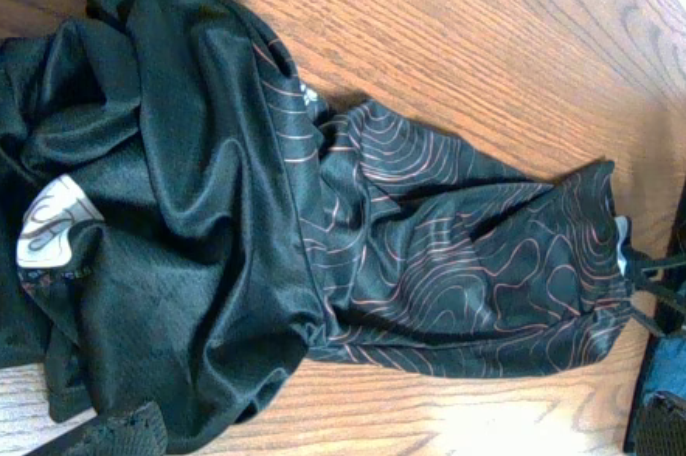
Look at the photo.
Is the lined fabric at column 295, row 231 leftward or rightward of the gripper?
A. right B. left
B. left

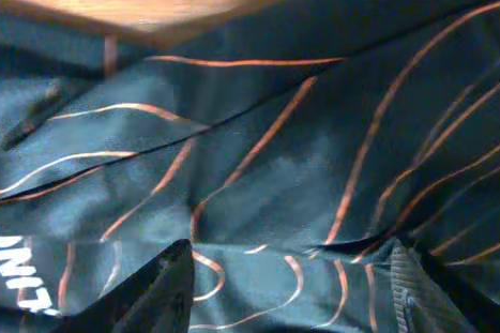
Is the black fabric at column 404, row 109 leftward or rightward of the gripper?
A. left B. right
B. right

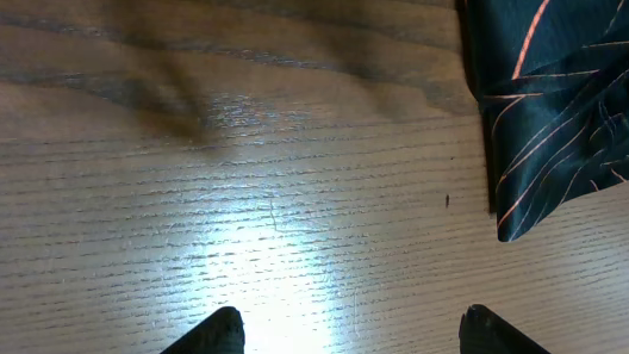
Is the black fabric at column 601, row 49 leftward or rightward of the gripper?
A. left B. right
B. right

